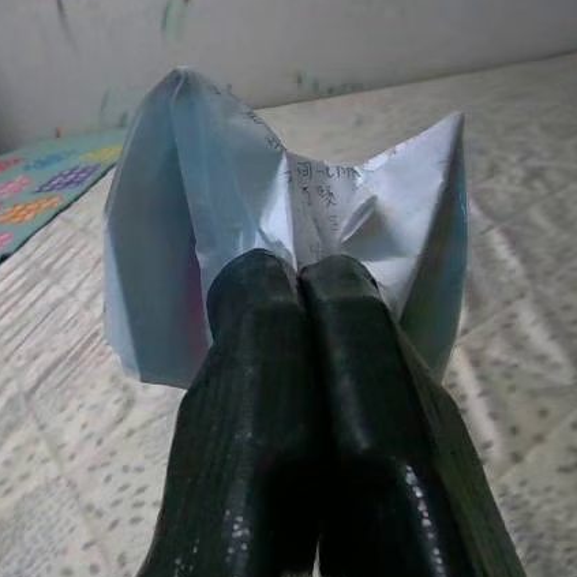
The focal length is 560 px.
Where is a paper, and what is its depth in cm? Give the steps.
Location: (228, 232)
Edges: (104, 228), (467, 228)
Span in the image = 467 - 104 = 363 px
Physical span ~ 8.1 cm
Depth = focal length * physical span / span in the image = 560 * 8.1 / 363 = 12.5 cm
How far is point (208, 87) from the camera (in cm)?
11.7
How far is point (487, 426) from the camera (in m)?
0.353
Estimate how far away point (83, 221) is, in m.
0.921
